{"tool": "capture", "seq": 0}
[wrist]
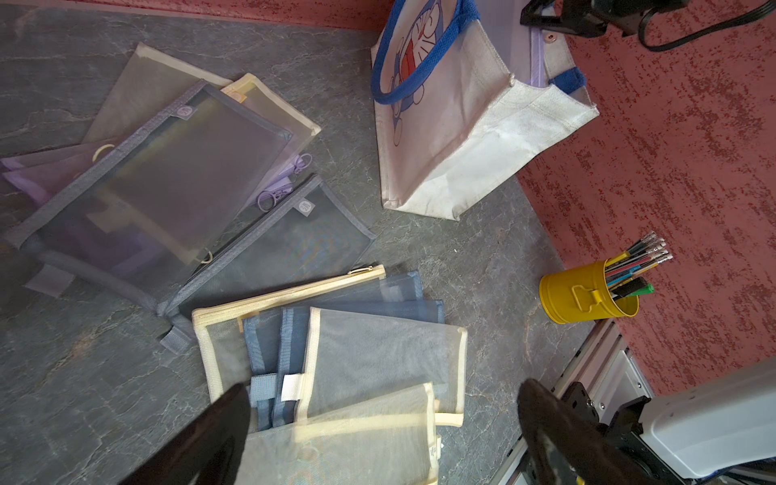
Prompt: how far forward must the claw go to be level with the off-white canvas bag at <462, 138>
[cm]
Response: 24.5 centimetres

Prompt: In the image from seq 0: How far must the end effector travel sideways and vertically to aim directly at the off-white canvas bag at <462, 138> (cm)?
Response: 8.3 centimetres to the right, 4.8 centimetres up

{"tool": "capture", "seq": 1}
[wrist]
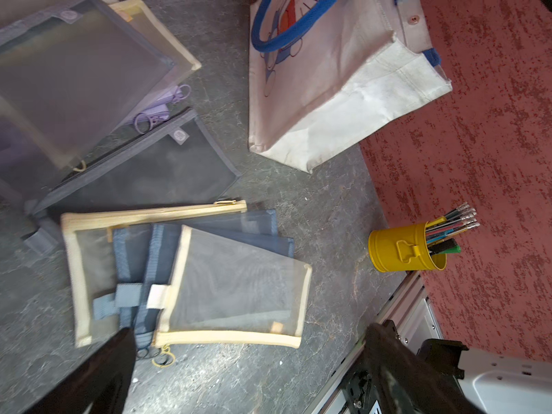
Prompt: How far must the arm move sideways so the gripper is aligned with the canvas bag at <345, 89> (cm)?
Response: 11.3 centimetres to the right

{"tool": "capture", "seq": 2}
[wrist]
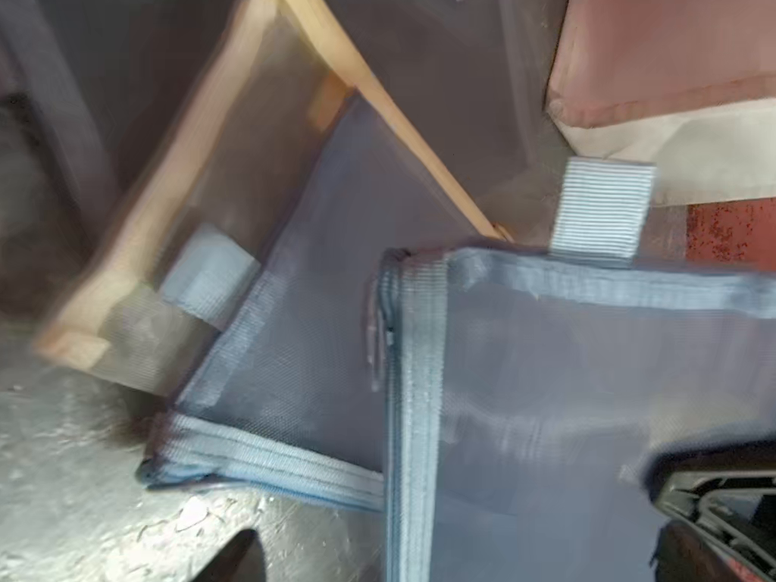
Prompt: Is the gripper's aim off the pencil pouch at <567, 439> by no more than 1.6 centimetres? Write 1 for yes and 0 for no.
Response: 0

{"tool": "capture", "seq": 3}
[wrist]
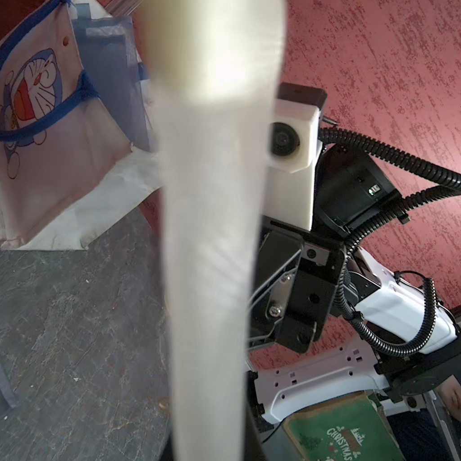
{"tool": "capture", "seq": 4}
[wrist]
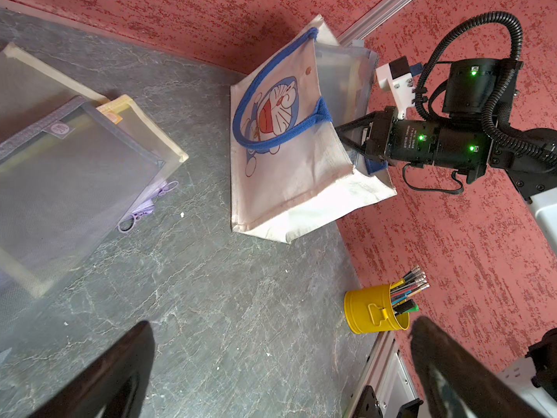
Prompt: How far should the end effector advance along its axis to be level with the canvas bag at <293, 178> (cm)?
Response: 28.9 centimetres

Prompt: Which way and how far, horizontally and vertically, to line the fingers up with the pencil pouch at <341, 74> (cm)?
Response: 10.2 centimetres to the right, 4.1 centimetres up

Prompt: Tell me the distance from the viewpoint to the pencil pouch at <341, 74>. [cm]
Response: 46.1 centimetres

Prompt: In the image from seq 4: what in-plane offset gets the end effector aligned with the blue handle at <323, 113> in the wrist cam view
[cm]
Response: 5.2 centimetres to the right, 1.0 centimetres up

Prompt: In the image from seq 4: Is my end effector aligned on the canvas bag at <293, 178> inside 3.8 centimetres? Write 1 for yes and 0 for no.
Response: 0

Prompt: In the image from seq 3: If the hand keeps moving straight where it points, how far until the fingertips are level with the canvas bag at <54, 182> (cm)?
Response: 29.2 centimetres

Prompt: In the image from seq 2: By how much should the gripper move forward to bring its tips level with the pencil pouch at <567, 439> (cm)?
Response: 4.4 centimetres

